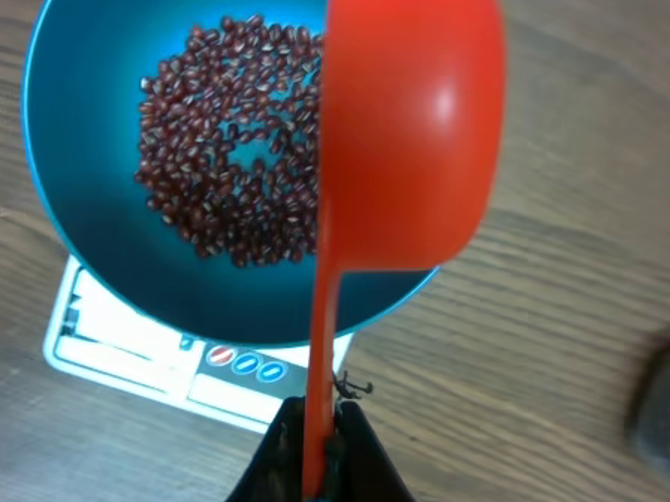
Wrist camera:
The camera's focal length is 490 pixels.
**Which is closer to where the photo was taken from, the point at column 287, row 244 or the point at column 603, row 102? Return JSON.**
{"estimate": "point at column 287, row 244"}

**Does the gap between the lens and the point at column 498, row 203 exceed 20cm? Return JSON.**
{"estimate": true}

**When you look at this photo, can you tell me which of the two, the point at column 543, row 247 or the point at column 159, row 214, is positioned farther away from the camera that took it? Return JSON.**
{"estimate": "point at column 543, row 247"}

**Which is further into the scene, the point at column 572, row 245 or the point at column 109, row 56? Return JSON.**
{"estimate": "point at column 572, row 245"}

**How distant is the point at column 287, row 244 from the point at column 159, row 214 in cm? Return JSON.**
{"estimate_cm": 6.1}

